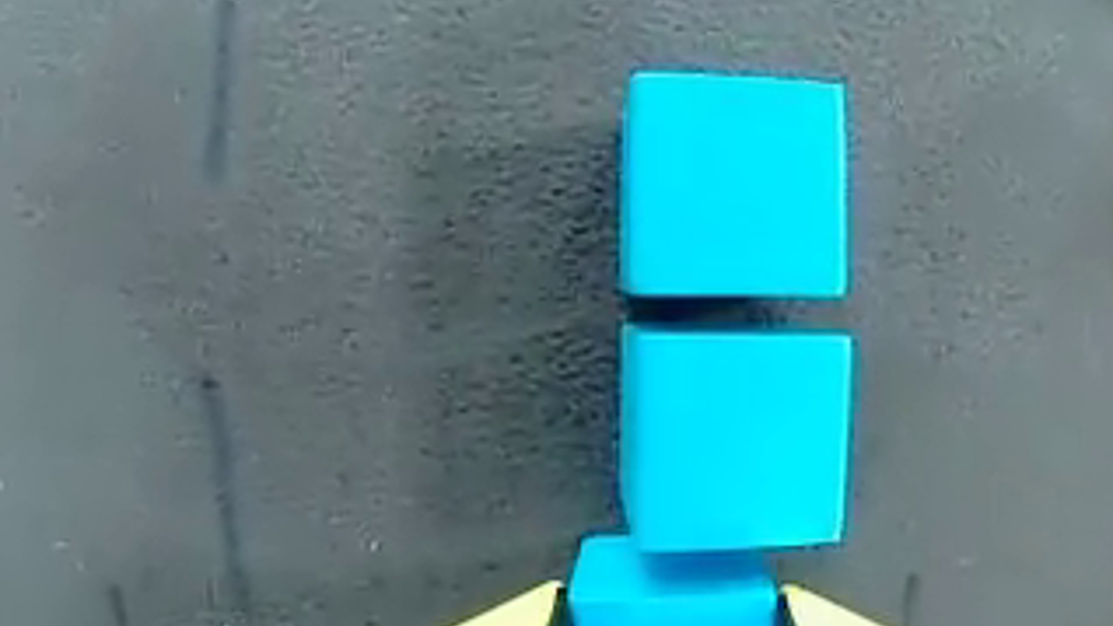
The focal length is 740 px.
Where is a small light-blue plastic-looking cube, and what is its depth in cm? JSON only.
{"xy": [733, 159], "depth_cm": 9.6}
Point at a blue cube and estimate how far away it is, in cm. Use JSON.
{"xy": [733, 414], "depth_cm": 9.8}
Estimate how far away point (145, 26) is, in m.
0.109
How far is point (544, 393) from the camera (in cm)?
12.4
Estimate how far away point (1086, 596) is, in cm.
14.1
